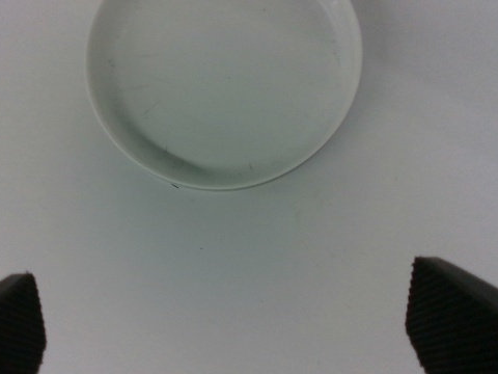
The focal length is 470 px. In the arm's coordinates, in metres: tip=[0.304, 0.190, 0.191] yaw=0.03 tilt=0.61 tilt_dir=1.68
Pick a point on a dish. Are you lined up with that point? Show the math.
Dish: at (224, 87)
Going straight down, the gripper lands at: (235, 315)
Offset right in the image ≈ -0.004 m
Offset up in the image ≈ 0.153 m
Image right, in the arm's axes = (cos(yaw), sin(yaw)) = (cos(0.03), sin(0.03)) = (1.000, 0.030)
Image up, in the arm's axes = (-sin(yaw), cos(yaw)) = (-0.030, 1.000)
Move = offset right * image right + offset up * image up = -0.004 * (1.000, 0.030) + 0.153 * (-0.030, 1.000) = (-0.009, 0.153) m
New position = tip + move = (0.304, 0.190) + (-0.009, 0.153) = (0.295, 0.343) m
Length of the move = sqrt((-0.009)^2 + 0.153^2) = 0.153 m
Lined up (within 0.02 m)? 0.153 >= 0.02, so no
